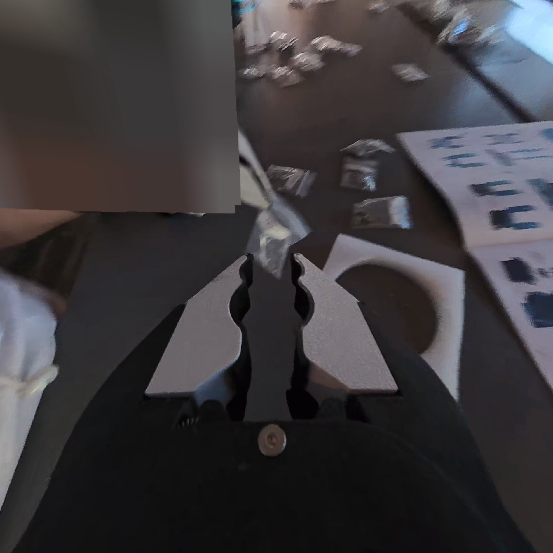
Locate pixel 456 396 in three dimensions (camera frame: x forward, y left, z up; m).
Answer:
(0.162, -0.124, -0.083)

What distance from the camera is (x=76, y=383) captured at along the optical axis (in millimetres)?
185

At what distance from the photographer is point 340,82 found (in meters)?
0.420

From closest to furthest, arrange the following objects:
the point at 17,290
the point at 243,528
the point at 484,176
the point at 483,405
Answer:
the point at 243,528, the point at 483,405, the point at 17,290, the point at 484,176

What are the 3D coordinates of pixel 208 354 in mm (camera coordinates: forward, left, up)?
(74, 21, -24)

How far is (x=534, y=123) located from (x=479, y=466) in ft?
1.715

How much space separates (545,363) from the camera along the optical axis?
0.612 feet

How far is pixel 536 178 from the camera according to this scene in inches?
10.79

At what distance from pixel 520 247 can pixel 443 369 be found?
0.171 meters

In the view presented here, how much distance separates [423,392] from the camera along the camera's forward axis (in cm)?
6.3

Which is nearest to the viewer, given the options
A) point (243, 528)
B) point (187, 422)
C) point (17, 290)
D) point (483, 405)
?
point (243, 528)

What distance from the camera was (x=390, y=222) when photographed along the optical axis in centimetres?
25.4

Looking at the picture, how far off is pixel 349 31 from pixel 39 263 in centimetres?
74.2

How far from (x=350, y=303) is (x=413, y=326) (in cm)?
14.4

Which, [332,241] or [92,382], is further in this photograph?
[332,241]

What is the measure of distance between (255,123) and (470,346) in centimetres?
38.8

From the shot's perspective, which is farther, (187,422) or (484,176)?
(484,176)

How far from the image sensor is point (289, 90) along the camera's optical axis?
40.9 cm

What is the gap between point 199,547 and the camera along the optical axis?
0.038m

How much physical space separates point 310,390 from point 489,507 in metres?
0.043

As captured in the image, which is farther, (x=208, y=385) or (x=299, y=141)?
(x=299, y=141)

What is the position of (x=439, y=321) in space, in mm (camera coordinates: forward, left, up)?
(199, -138, -38)

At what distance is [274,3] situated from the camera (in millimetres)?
643
